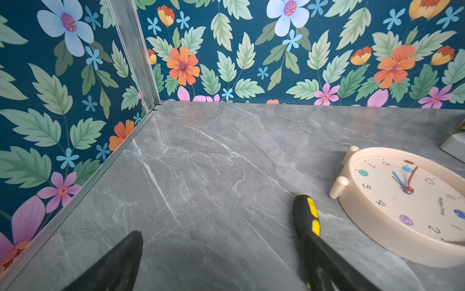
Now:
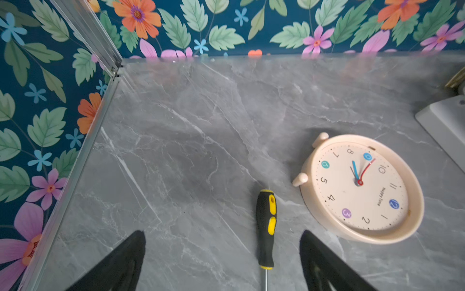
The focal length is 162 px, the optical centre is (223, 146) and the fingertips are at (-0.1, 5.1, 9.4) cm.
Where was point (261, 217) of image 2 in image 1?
[301, 220]
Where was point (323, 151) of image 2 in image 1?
[357, 162]
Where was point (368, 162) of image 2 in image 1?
[410, 173]
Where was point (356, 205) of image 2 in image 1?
[415, 212]
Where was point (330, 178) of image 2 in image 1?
[373, 185]
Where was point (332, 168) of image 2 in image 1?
[371, 176]
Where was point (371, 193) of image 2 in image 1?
[427, 202]
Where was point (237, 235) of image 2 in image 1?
[272, 247]
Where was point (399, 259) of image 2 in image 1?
out of view
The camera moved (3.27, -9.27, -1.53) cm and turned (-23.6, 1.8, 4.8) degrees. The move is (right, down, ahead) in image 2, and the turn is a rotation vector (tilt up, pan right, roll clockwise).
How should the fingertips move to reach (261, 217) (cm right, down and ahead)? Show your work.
Match in image 1: (301, 220)
Lens distortion: small
Corrected for the turn = (301, 220) rotated by (23.6, -1.8, -4.8) degrees = (291, 143)
Shift in y = 143 - 217 = -74 px
Pixels from centre = 143 - 146 = -3 px
Depth = (focal length · move down - pixels from centre · move ahead) / shift = (162 · (-9.27) - (-3) · (-1.53)) / (-74) = (-1501.74 - 4.59) / (-74) = -1506.33 / (-74) = 20.4 cm
Right of the camera ≈ 4.8 cm
Down from the camera ≈ 8.2 cm
Offset = (right, down, depth) - fingertips = (4.8, 8.2, 20.4) - (-0.1, 5.1, 9.4) = (4.9, 3.1, 11.0) cm
Between the fingers? no
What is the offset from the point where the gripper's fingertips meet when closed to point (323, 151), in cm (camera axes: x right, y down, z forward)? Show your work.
Match in image 1: (357, 162)
Lens distortion: small
Corrected for the turn = (357, 162) rotated by (23.6, -1.8, -4.8) degrees = (354, 82)
Shift in y = 82 - 151 = -69 px
Pixels from centre = 82 - 146 = -64 px
Depth = (focal length · move down - pixels from centre · move ahead) / shift = (162 · (-9.27) - (-64) · (-1.53)) / (-69) = (-1501.74 - 97.92) / (-69) = -1599.66 / (-69) = 23.2 cm
Right of the camera = (x - centre x) · depth / focal length = (323 - 223) · 23.2 / 162 = 14.3 cm
Down from the camera = (y - centre y) · depth / focal length = (151 - 146) · 23.2 / 162 = 0.7 cm
Offset = (right, down, depth) - fingertips = (14.3, 0.7, 23.2) - (-0.1, 5.1, 9.4) = (14.4, -4.4, 13.8) cm
Between the fingers? no
